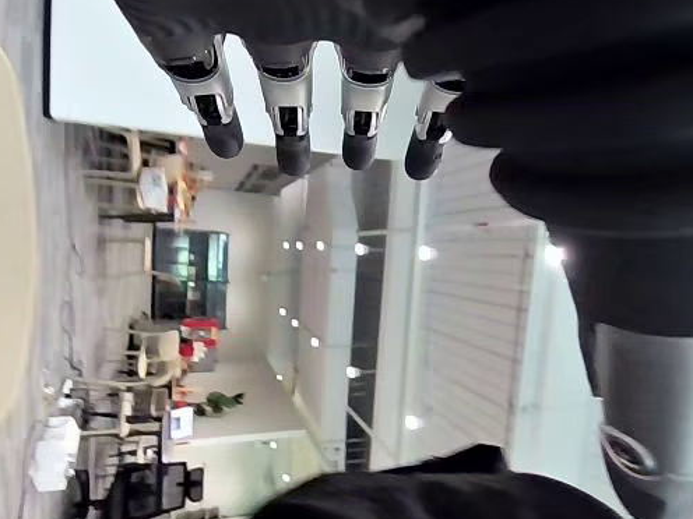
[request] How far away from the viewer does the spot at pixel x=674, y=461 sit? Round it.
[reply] I'd say 9 cm.
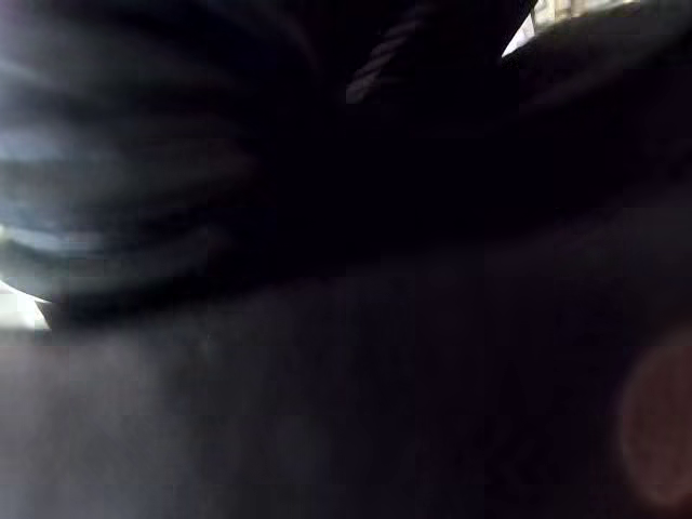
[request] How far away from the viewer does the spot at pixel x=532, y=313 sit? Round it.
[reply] I'd say 4 cm.
